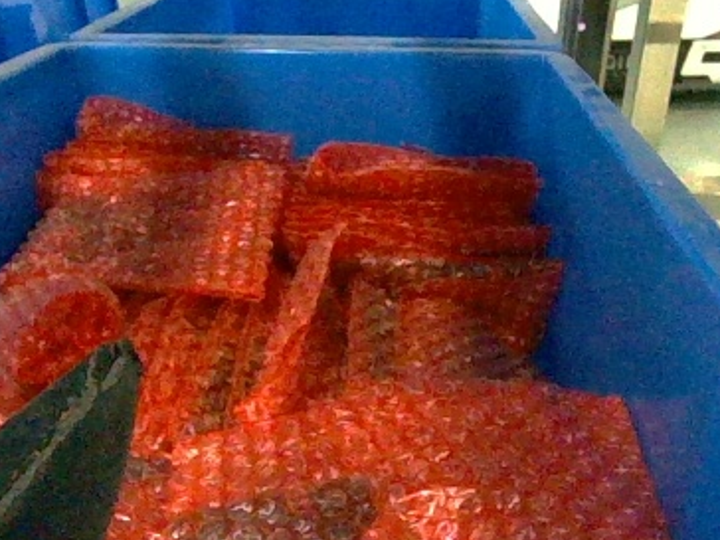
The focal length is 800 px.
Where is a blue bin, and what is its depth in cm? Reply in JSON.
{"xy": [283, 4], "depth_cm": 100.2}
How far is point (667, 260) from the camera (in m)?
0.276
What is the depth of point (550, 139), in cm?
47.8
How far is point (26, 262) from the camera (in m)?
0.413
